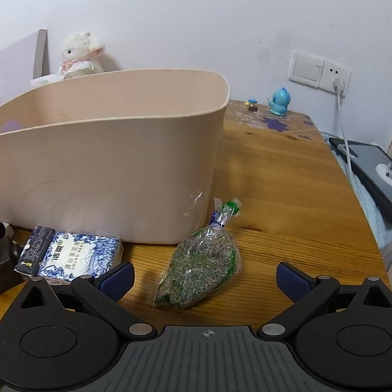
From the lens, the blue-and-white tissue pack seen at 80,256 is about 15.4 cm away.
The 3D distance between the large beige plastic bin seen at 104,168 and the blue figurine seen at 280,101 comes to 48.5 cm.
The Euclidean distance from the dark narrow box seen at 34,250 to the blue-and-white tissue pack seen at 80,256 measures 4.8 cm.
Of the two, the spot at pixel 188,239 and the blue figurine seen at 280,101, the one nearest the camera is the spot at pixel 188,239.
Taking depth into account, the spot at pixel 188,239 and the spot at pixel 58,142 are 11.6 cm apart.
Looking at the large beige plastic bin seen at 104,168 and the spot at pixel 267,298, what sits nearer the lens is the large beige plastic bin seen at 104,168.
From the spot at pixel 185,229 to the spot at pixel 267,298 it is 8.5 cm.
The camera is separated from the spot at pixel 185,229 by 17.4 cm.
